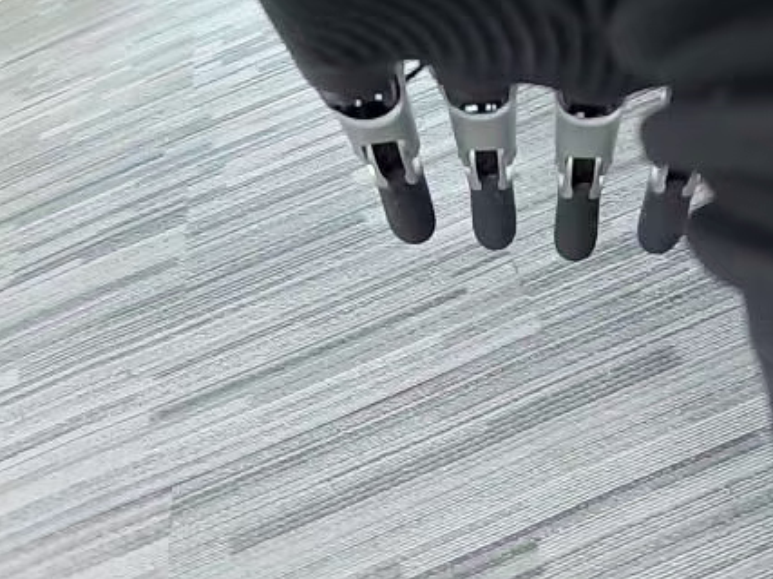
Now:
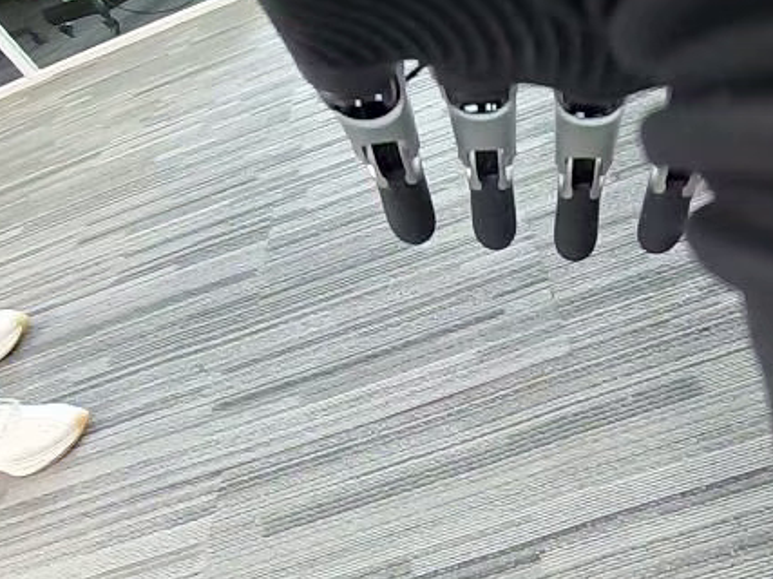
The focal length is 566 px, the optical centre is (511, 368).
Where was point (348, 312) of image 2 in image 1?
[291, 300]
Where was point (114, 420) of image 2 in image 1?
[35, 440]
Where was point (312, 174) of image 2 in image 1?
[228, 147]
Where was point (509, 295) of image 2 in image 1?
[469, 273]
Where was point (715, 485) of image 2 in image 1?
[704, 455]
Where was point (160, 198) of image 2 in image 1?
[51, 182]
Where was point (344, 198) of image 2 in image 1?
[269, 172]
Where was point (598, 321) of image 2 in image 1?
[567, 295]
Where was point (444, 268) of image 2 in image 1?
[393, 246]
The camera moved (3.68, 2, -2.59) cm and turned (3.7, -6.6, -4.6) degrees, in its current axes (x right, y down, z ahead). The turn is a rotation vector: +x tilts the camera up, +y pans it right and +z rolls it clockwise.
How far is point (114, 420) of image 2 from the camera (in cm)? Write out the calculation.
In image 1: (35, 440)
Lens distortion: small
With the camera's turn undone = (35, 440) rotated by (-3.7, 6.6, 4.6) degrees = (129, 437)
Shift in y = 437 - 420 = 17 px
Pixels from centre = 437 - 368 = 69 px
Depth = (focal length * move down - pixels from centre * move ahead) / shift = (566 * 2 - 69 * (-2.59)) / 17 = (1132 - (-178.71)) / 17 = 1310.71 / 17 = 77.1 cm
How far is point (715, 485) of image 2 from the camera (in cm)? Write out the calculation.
In image 1: (704, 455)
Lens distortion: small
With the camera's turn undone = (704, 455) rotated by (-3.7, 6.6, 4.6) degrees = (773, 517)
Shift in x = 773 - 715 = 58 px
Pixels from centre = 773 - 511 = 262 px
Depth = (focal length * move right - pixels from centre * move ahead) / shift = (566 * 3.68 - 262 * (-2.59)) / 58 = (2082.88 - (-678.58)) / 58 = 2761.46 / 58 = 47.6 cm
